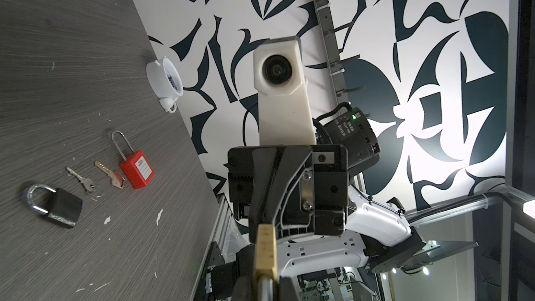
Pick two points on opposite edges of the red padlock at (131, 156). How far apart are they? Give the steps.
Actual span ≈ 3.6 cm
Edge pixels: (120, 164), (141, 151)
Apparent span = √((141 − 120)² + (164 − 151)²) = 25 px
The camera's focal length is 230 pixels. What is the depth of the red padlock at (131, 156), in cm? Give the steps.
Depth = focal length × actual span / apparent span = 230 × 3.6 / 25 = 33.1 cm
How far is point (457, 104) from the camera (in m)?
0.691
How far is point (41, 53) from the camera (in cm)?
27.2
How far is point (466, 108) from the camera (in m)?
0.694
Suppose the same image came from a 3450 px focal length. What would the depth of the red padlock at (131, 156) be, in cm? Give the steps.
Depth = focal length × actual span / apparent span = 3450 × 3.6 / 25 = 496.8 cm
